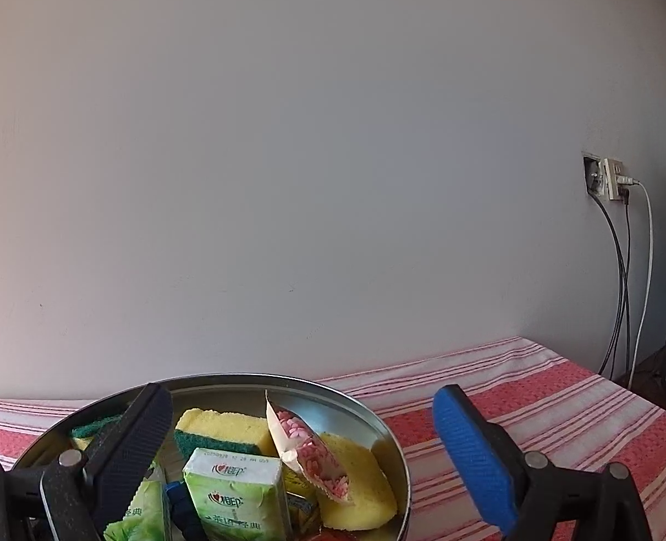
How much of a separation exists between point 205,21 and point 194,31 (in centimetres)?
2.0

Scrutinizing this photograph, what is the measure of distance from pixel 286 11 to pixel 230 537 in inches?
20.80

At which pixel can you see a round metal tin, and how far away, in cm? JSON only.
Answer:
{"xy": [386, 436], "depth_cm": 19.4}

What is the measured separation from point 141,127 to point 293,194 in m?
0.20

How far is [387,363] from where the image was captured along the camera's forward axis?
438 mm

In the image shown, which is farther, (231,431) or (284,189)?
(284,189)

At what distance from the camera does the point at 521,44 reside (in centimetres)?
42.4

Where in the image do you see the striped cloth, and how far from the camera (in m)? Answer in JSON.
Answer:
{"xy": [573, 408], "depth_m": 0.266}

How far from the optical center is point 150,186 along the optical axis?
34.2cm

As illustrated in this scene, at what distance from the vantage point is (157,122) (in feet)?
1.09

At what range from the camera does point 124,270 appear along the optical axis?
0.35m

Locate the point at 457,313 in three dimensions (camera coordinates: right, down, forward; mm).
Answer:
(175, 57, 451)

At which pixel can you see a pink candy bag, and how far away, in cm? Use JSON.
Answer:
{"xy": [314, 452], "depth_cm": 14.9}

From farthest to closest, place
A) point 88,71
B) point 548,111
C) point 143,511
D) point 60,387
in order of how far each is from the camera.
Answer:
point 548,111, point 60,387, point 88,71, point 143,511

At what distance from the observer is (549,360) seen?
37.9 centimetres

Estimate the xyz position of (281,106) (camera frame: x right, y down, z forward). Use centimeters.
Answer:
(-5.6, -19.3, 36.1)

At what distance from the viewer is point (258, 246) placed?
37.9cm

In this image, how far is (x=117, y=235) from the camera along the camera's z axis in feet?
1.12

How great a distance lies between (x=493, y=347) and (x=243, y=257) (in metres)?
0.37

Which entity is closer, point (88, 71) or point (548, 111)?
point (88, 71)
